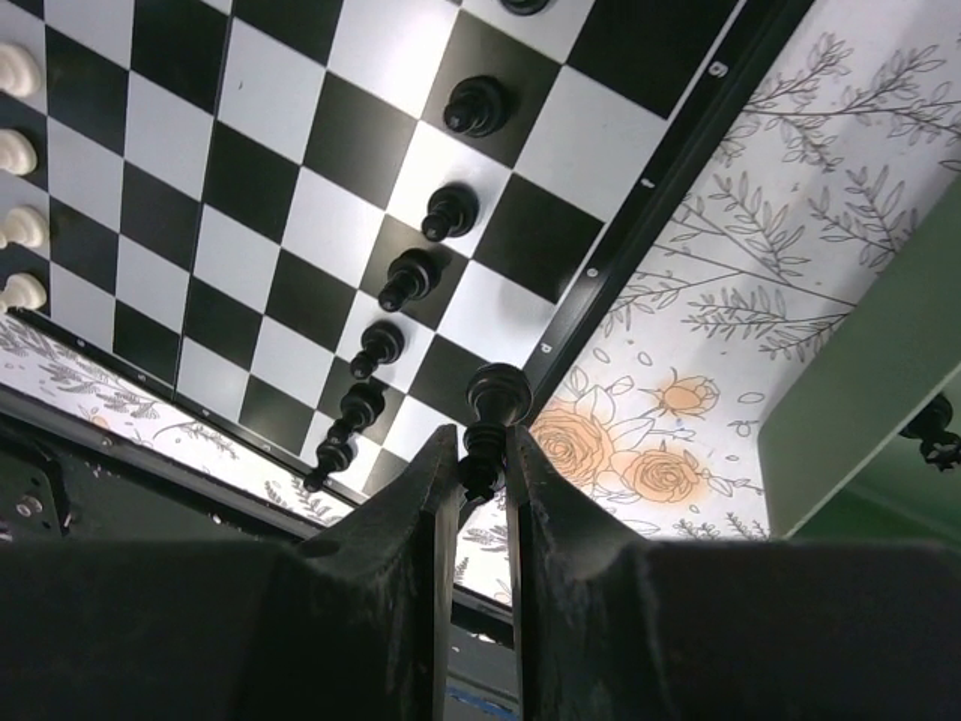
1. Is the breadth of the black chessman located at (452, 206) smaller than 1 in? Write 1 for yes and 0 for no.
1
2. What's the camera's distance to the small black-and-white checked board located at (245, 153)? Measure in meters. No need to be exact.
The camera is 0.19 m from the small black-and-white checked board located at (245, 153).
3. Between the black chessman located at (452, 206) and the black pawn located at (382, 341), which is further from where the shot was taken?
The farther one is the black pawn.
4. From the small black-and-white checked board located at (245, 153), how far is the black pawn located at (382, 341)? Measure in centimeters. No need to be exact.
They're about 8 cm apart.
